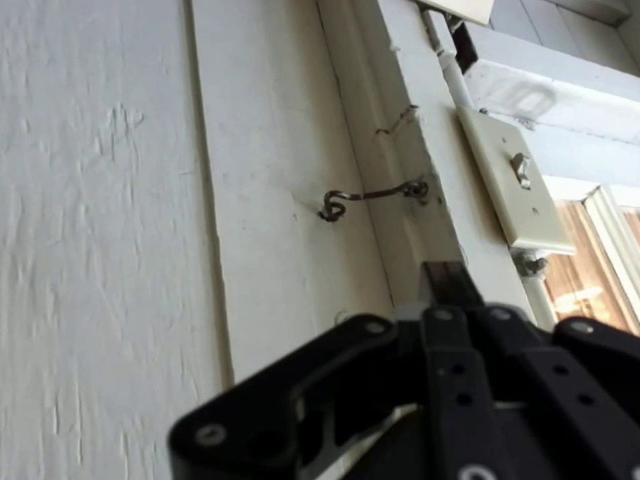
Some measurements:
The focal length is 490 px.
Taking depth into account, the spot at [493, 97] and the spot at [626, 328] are 24 centimeters apart.
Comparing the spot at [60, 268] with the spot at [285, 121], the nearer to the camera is the spot at [60, 268].
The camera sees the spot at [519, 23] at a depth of 56 centimeters.
